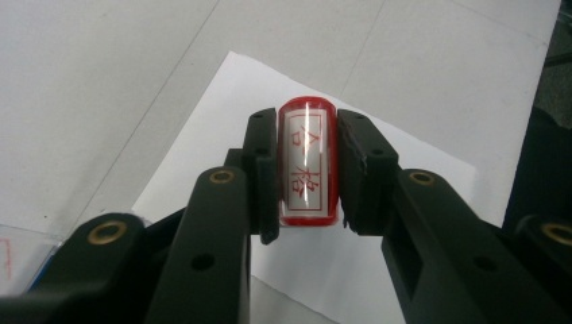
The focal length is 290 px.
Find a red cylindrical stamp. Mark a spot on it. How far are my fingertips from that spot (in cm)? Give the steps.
Where the fingertips would meet: at (299, 149), depth ~ 10.8 cm
Red cylindrical stamp: at (306, 115), depth ~ 10.6 cm
Ahead = object depth - fingertip depth = 10.6 - 10.8 = -0.2 cm
Right of the fingertips ~ 0.3 cm
Down from the fingertips ~ -1.2 cm
Total distance = sqrt(ahead**2 + right**2 + down**2) = sqrt((-0.2)**2 + 0.3**2 + (-1.2)**2) = 1.3 cm
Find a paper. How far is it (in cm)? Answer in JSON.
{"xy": [323, 263], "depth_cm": 14.5}
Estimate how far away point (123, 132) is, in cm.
15.5
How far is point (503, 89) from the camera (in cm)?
17.8
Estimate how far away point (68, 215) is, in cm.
14.3
